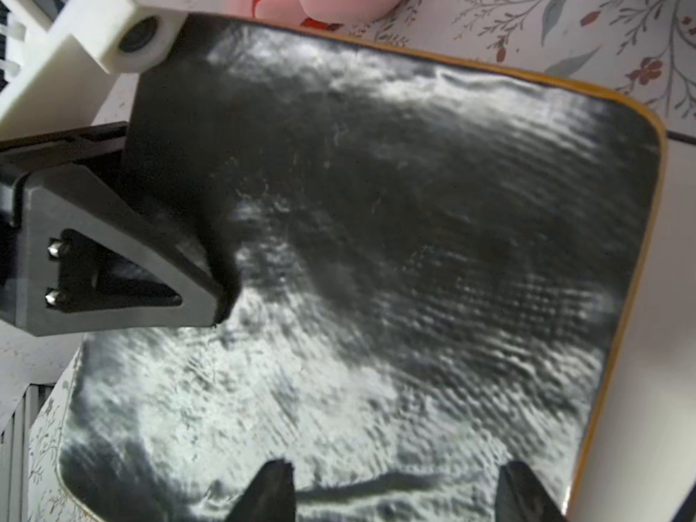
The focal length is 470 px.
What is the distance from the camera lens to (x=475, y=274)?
0.148m

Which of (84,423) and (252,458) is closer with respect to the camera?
(252,458)

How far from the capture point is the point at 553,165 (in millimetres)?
133

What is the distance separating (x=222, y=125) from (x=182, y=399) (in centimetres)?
10.7

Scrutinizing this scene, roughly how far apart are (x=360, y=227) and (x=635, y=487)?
0.427ft

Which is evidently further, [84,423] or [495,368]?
[84,423]

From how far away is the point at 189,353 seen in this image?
0.208m

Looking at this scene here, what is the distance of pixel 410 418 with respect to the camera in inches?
6.29

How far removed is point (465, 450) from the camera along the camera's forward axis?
151 millimetres

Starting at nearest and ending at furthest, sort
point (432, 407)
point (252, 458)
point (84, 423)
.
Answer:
point (432, 407)
point (252, 458)
point (84, 423)

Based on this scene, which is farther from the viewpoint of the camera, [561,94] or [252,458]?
[252,458]

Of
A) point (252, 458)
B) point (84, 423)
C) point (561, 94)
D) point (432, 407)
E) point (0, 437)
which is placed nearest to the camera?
point (561, 94)

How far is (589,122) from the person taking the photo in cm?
12.7

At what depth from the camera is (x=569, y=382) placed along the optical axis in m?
0.133

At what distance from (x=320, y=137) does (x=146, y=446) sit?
0.476 ft

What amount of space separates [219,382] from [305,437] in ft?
0.143

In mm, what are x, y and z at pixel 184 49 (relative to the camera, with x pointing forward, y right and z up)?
(195, -66, 82)

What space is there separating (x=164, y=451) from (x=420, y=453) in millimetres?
115

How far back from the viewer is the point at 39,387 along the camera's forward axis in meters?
0.697

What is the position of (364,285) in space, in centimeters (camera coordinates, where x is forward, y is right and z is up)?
(16.8, 0.7, -0.8)

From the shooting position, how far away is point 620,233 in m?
0.125

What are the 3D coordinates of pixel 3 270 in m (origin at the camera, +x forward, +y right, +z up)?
(0.200, -0.133, -0.002)

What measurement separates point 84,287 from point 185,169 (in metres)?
0.064
